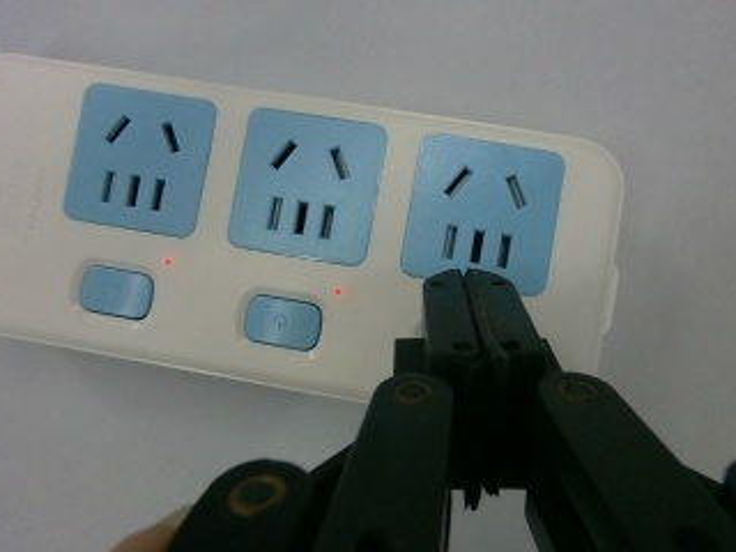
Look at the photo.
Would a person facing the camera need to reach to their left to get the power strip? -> no
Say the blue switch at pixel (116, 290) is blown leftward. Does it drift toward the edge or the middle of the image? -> the edge
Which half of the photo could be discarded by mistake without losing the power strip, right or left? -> right
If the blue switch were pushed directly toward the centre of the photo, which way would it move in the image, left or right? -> right
